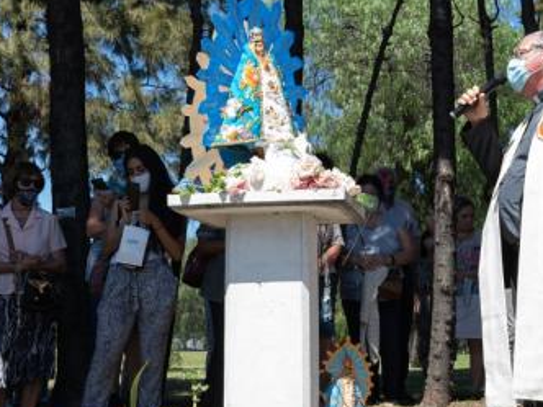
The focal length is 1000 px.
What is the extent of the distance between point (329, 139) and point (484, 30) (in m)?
8.84

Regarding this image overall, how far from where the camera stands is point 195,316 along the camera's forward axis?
180ft

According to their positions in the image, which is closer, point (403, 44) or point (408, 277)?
point (408, 277)

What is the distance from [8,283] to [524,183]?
11.8 ft

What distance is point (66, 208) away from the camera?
7.55 meters

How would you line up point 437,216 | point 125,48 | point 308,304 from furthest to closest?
point 125,48 > point 437,216 > point 308,304

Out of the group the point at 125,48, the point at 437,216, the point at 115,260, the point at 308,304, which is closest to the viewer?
the point at 308,304

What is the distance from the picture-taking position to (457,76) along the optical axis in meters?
22.2

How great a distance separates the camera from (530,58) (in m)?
4.53

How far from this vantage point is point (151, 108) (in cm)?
2225

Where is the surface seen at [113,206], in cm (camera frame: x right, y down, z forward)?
(-97, 2, 629)

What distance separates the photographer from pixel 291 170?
442 cm

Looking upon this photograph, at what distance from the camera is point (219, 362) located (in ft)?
21.4

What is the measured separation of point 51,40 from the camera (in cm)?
778

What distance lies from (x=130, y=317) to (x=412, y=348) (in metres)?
8.67

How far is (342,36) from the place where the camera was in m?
22.5

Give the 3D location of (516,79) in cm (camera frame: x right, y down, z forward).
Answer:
(114, -58, 458)

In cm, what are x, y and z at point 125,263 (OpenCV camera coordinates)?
(-84, 35, 586)

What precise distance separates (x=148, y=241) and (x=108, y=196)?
0.60 meters

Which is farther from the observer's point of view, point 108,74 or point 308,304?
point 108,74

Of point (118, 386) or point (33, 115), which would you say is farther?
point (33, 115)

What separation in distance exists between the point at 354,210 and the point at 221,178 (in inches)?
24.0

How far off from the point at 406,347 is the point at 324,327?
198cm
